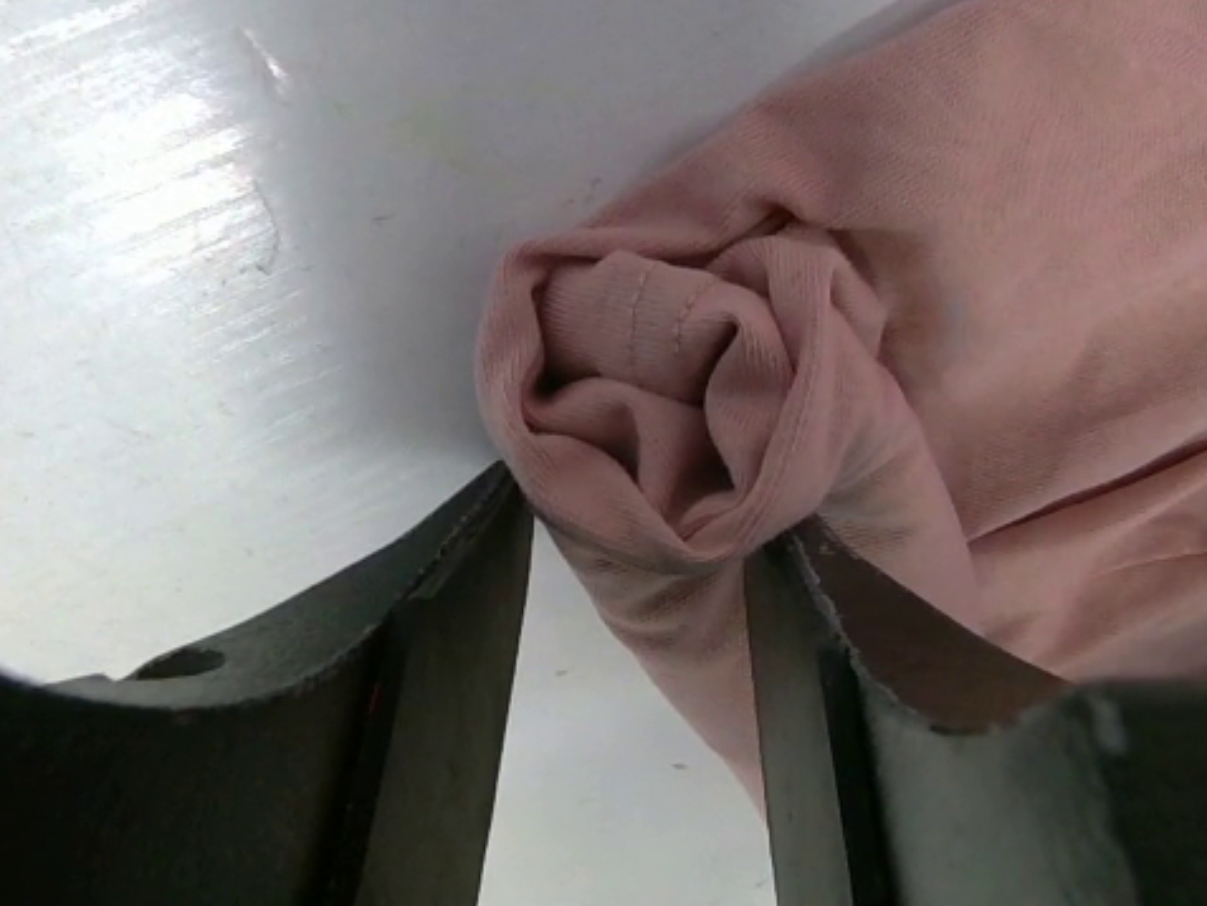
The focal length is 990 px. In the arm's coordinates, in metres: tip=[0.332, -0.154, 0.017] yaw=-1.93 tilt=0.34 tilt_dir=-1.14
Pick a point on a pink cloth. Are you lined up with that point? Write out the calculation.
Pink cloth: pixel (985, 297)
Spot straight below the gripper: (635, 486)
Offset right in the picture ~ 0.050 m
Offset up in the picture ~ 0.029 m
Picture right, in the arm's axes = (cos(yaw), sin(yaw)) = (cos(-1.93), sin(-1.93)) = (-0.352, -0.936)
Picture up, in the arm's axes = (-sin(yaw), cos(yaw)) = (0.936, -0.352)
Move = offset right * picture right + offset up * picture up = 0.050 * (-0.352, -0.936) + 0.029 * (0.936, -0.352) = (0.010, -0.057) m
Target = tip + move = (0.332, -0.154) + (0.010, -0.057) = (0.342, -0.211) m
Distance to move = sqrt(0.010**2 + (-0.057)**2) = 0.058 m
Lined up (within 0.02 m)? 0.058 >= 0.02, so no
